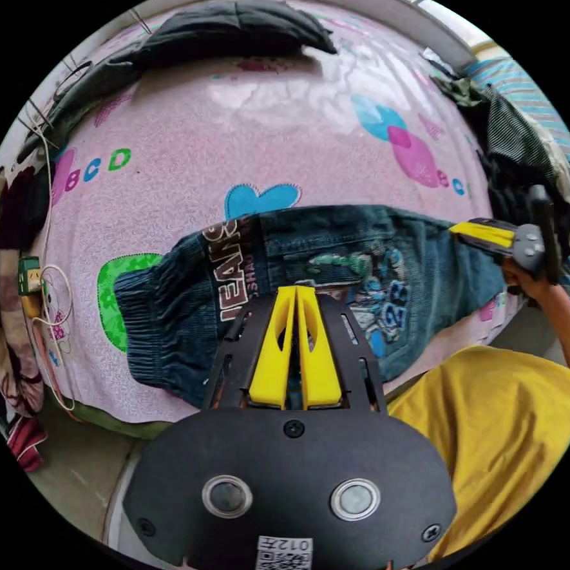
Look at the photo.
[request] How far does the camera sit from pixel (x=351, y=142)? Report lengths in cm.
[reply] 21.0 cm
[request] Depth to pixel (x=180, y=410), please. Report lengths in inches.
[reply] 7.5 in
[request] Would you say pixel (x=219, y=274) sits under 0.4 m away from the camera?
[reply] yep
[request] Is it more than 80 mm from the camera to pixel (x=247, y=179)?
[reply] yep
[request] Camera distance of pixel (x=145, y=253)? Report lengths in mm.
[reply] 174 mm
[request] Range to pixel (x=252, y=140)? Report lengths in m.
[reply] 0.187 m
